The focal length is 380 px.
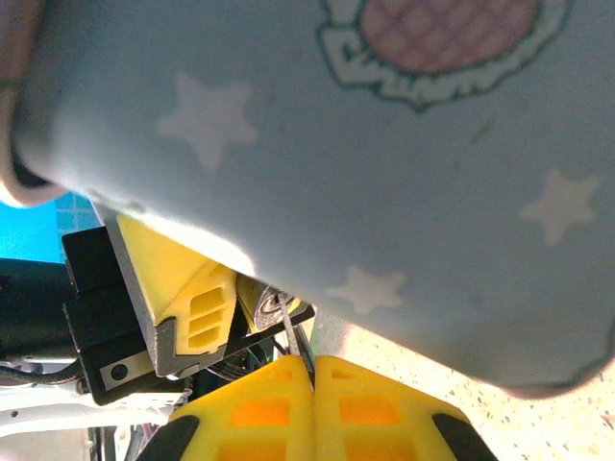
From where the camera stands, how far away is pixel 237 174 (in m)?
0.041

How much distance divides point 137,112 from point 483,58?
36 mm

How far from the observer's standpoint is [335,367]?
8.2 cm

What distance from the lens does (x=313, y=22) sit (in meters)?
0.036

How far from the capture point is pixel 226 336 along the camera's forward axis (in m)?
0.124

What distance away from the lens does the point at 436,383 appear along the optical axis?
0.628 feet

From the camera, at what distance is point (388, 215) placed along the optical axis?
0.039 meters

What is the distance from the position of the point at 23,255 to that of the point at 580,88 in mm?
826

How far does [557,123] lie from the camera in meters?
0.034

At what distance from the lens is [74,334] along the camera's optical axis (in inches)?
5.52

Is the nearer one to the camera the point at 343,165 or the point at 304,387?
the point at 343,165

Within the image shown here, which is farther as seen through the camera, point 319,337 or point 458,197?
point 319,337

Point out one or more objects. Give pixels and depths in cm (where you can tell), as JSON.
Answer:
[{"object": "key", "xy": [293, 338]}, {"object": "tin", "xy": [385, 144], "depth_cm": 3.8}]

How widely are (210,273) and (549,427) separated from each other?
12.2 cm

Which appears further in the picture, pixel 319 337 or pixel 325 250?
pixel 319 337

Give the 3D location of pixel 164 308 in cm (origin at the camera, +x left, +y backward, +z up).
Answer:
(3.7, -9.7, -1.9)

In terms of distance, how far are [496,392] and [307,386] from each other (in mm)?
113

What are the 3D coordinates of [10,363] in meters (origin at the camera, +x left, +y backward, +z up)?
(0.162, -0.202, -0.070)
